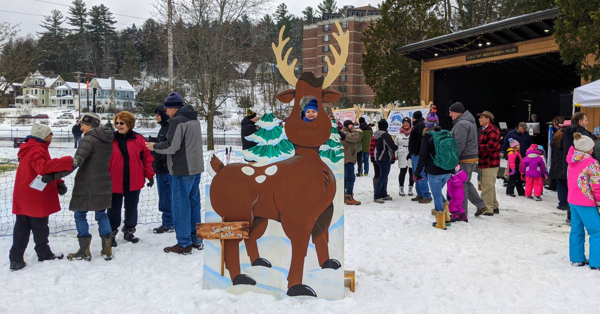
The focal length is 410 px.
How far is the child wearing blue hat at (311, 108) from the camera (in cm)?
369.3
